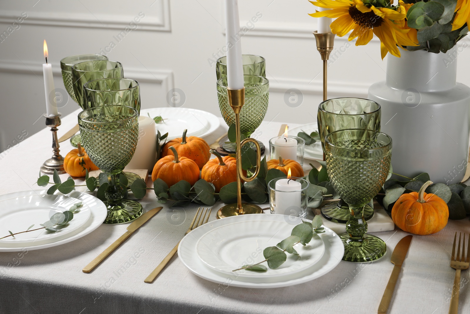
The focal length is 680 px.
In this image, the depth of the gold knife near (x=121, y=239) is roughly 1.087 m.
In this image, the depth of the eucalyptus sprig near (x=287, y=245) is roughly 0.991 m.
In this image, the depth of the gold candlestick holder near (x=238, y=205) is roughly 1.135 m.
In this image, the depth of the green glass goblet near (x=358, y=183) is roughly 0.982 m.
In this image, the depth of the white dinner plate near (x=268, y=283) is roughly 0.937 m.
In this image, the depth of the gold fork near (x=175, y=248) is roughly 1.054 m.
